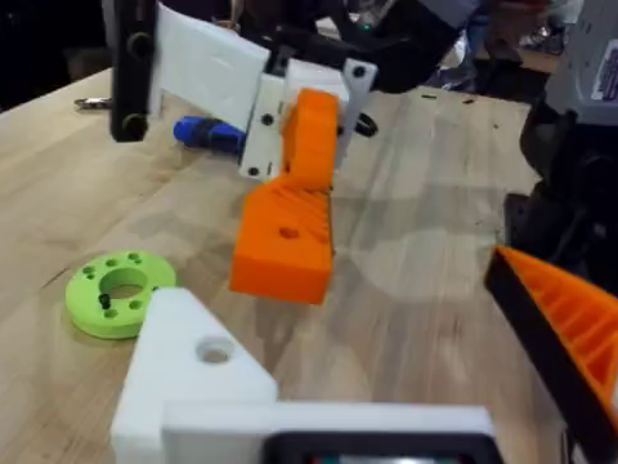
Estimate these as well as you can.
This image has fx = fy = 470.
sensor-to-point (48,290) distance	0.381 m.
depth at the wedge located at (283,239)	0.188 m.
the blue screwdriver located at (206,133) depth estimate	0.603 m.
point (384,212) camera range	0.543 m.
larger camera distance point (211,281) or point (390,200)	Point (390,200).
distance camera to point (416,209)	0.556 m.
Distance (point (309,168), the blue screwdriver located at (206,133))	0.416 m.
